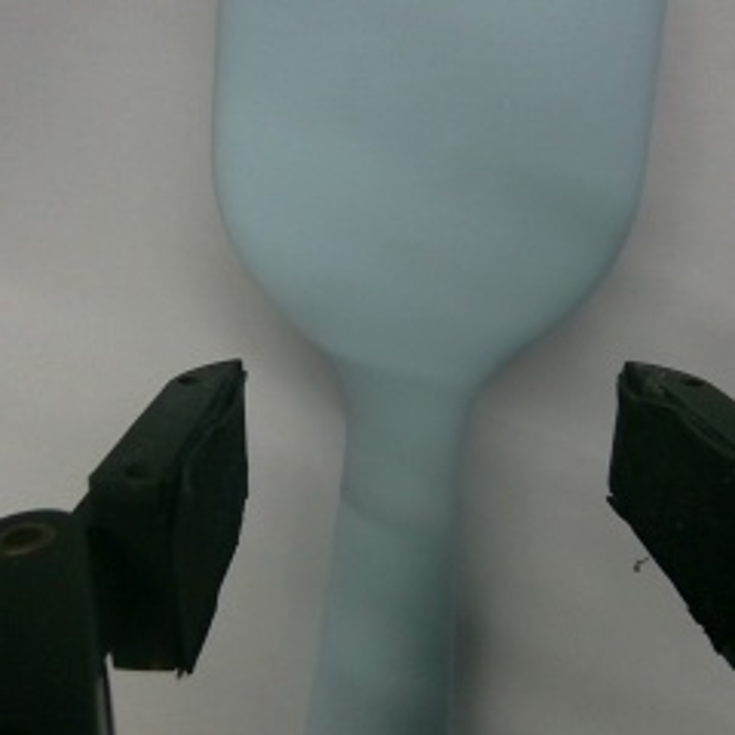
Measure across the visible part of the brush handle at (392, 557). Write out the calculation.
True size ≈ 1.9 cm
Edge pixels: (335, 554), (451, 561)
Apparent size = √((451 - 335)² + (561 - 554)²) = 116 px
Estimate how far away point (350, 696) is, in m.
0.10
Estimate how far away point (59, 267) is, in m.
0.14
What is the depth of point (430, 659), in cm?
9.8
